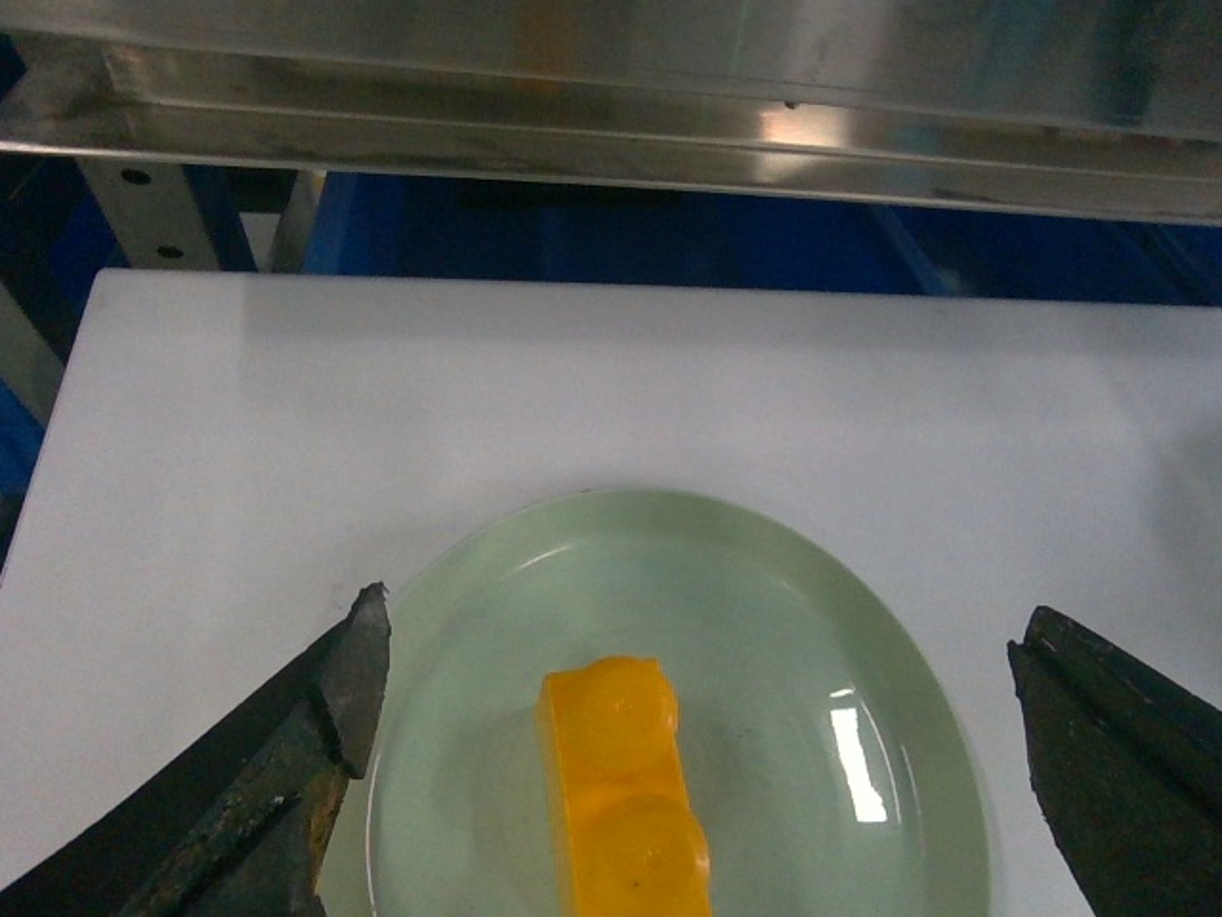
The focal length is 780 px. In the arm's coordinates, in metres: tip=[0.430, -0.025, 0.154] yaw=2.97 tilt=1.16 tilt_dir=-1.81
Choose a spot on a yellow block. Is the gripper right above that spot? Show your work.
Yellow block: pixel (629, 797)
Going straight down, the gripper lands at: (612, 801)
Gap right in the image ≈ 0.003 m
Gap up in the image ≈ 0.001 m
Image right, in the arm's axes = (cos(yaw), sin(yaw)) = (cos(2.97), sin(2.97)) = (-0.985, 0.171)
Image up, in the arm's axes = (-sin(yaw), cos(yaw)) = (-0.171, -0.985)
Move = gap right × image right + gap up × image up = 0.003 × (-0.985, 0.171) + 0.001 × (-0.171, -0.985) = (-0.003, 0.000) m
Target = tip + move = (0.430, -0.025) + (-0.003, 0.000) = (0.427, -0.025) m
Distance to move = √((-0.003)² + 0.000²) = 0.003 m
Lined up (within 0.02 m)? 0.003 < 0.02, so yes
